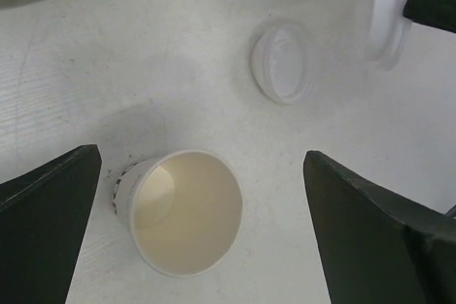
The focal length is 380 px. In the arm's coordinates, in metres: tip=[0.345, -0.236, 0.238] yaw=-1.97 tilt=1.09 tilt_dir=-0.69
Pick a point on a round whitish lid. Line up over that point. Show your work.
Round whitish lid: at (283, 57)
Spot straight below the gripper: (89, 158)
Gap right in the image ≈ 0.202 m
Gap up in the image ≈ 0.117 m
Image right, in the arm's axes = (cos(yaw), sin(yaw)) = (cos(-1.97), sin(-1.97)) = (-0.389, -0.921)
Image up, in the arm's axes = (-sin(yaw), cos(yaw)) = (0.921, -0.389)
Move = gap right × image right + gap up × image up = 0.202 × (-0.389, -0.921) + 0.117 × (0.921, -0.389) = (0.029, -0.232) m
Goal = tip + move = (0.345, -0.236) + (0.029, -0.232) = (0.374, -0.468) m
Distance to move = √(0.029² + (-0.232)²) = 0.234 m
Already lined up (within 0.02 m)? 0.234 ≥ 0.02, so no
